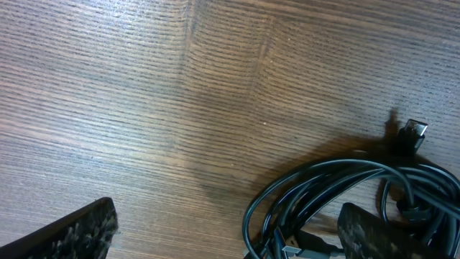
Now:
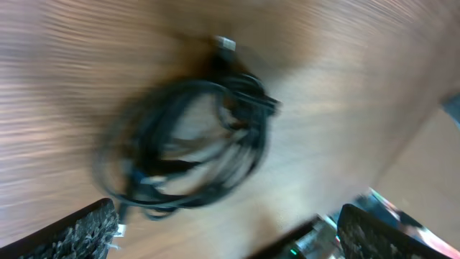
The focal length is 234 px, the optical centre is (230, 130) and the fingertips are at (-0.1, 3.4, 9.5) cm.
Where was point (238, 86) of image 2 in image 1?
[419, 179]
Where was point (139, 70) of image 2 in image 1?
[310, 136]
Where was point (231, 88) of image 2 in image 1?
[408, 178]
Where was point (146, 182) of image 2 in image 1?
[284, 249]
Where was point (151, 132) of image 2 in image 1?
[301, 199]
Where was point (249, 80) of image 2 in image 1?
[437, 176]
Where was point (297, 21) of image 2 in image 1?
out of view
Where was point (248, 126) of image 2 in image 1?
[422, 232]
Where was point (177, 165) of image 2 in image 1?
[313, 242]
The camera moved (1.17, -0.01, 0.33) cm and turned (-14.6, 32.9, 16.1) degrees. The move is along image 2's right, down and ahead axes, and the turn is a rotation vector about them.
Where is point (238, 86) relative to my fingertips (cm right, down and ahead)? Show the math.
Same point in image 1: (419, 179)
Lens distortion: small, but the shift is too small to rely on once the turn is undone
Depth: about 15.8 cm
Right of the camera = (x - centre x) * depth / focal length = (238 - 230) * 15.8 / 234 = 0.5 cm
Down from the camera = (y - centre y) * depth / focal length = (86 - 130) * 15.8 / 234 = -3.0 cm
Offset = (right, down, depth) - fingertips = (0.5, -3.0, 15.8) - (-0.1, 3.4, 9.5) = (0.6, -6.4, 6.3) cm
Between the fingers? no
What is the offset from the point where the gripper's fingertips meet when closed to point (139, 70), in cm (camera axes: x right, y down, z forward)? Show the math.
Same point in image 1: (310, 136)
Lens distortion: small
Without the rotation = (310, 136) rotated by (14.6, -32.9, -16.1) degrees = (163, 72)
Shift in x = 163 - 139 = 24 px
Pixels from centre = 163 - 230 = -67 px
Depth = (focal length * move right - pixels from centre * move ahead) / shift = (234 * 1.17 - (-67) * 0.33) / 24 = (273.78 - (-22.11)) / 24 = 295.89 / 24 = 12.3 cm
Right of the camera = (x - centre x) * depth / focal length = (139 - 230) * 12.3 / 234 = -4.8 cm
Down from the camera = (y - centre y) * depth / focal length = (70 - 130) * 12.3 / 234 = -3.2 cm
Offset = (right, down, depth) - fingertips = (-4.8, -3.2, 12.3) - (-0.1, 3.4, 9.5) = (-4.7, -6.6, 2.8) cm
Between the fingers? no
